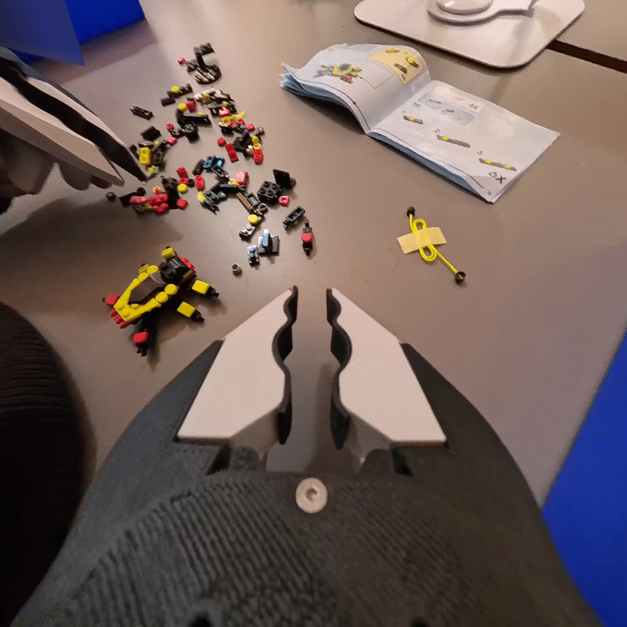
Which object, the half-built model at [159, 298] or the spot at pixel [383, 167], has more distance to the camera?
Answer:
spot at pixel [383, 167]
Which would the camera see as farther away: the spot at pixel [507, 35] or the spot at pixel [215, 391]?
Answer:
spot at pixel [507, 35]
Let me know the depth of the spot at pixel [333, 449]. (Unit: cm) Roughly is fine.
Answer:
16
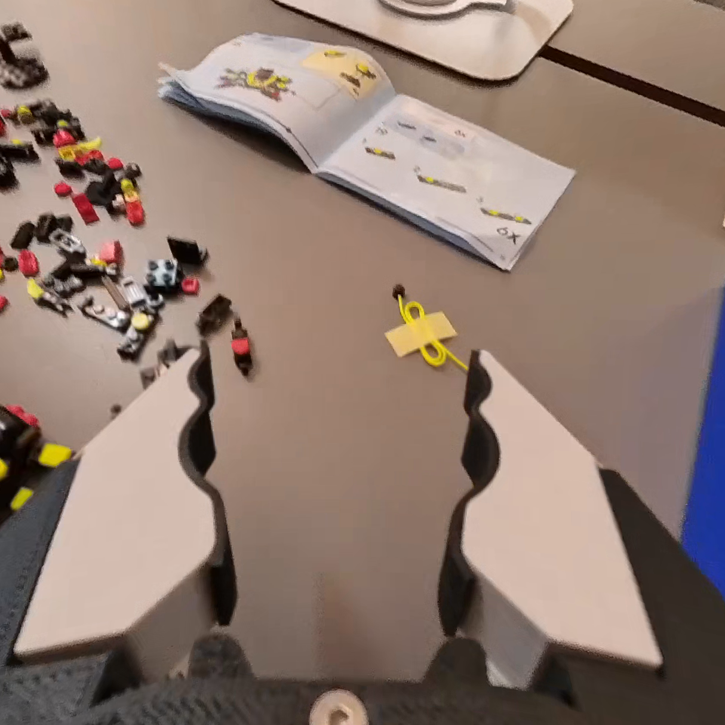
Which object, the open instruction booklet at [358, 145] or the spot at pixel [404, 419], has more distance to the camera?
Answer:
open instruction booklet at [358, 145]
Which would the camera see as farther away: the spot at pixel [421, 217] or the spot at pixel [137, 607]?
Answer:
spot at pixel [421, 217]
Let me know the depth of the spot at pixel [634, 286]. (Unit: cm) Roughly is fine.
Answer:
28
